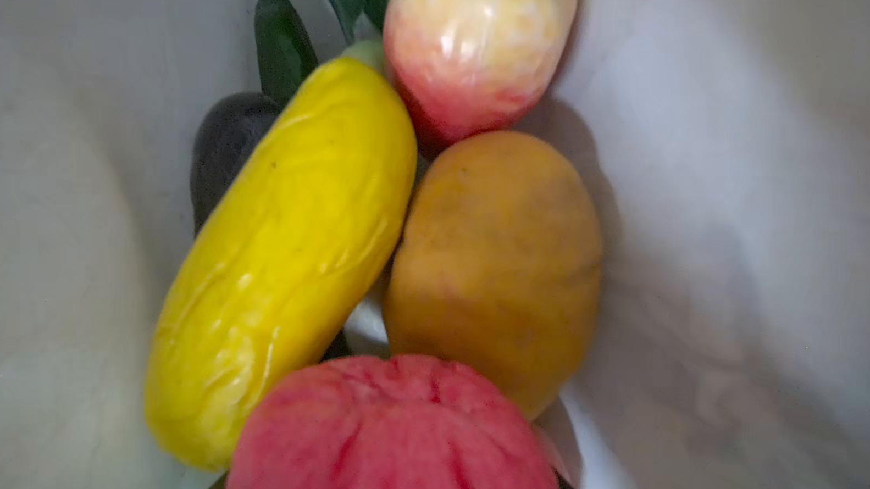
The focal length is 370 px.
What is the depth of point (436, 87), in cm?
9.4
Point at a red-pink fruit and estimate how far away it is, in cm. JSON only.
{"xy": [424, 457], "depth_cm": 6.1}
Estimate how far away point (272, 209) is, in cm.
8.0
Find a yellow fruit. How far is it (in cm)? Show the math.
Position in the image: (296, 242)
Edges: (160, 444), (396, 94)
Apparent size = √((396 − 160)² + (444 − 94)²) = 422 px
Actual size ≈ 9.6 cm
Distance from the camera = focal length × actual size / apparent size = 370 × 9.6 / 422 = 8.4 cm
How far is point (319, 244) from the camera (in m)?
0.081
